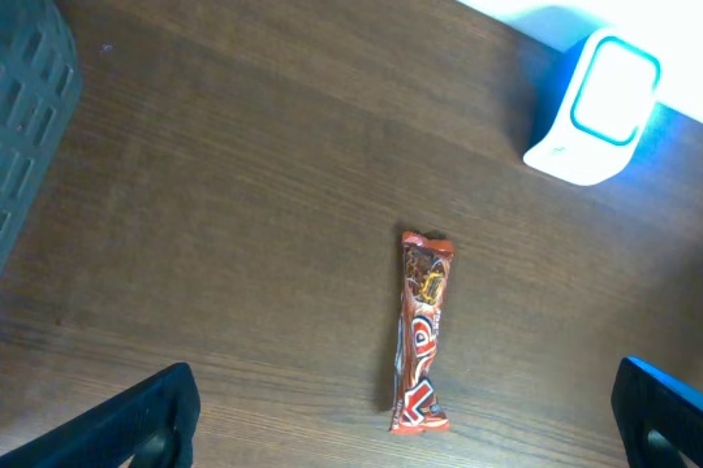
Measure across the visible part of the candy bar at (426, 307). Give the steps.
True size ~ 17.5 cm
Endpoints: (418, 431), (431, 233)
Size in the image = sqrt((431 - 418)**2 + (431 - 233)**2) = 198 px
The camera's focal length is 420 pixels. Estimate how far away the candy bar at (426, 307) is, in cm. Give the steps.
Depth = focal length * true size / size in the image = 420 * 17.5 / 198 = 37.1 cm
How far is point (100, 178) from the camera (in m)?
0.328
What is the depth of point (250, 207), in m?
0.359
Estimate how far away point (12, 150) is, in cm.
25.0
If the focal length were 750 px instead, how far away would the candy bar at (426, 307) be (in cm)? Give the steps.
Depth = focal length * true size / size in the image = 750 * 17.5 / 198 = 66.3 cm
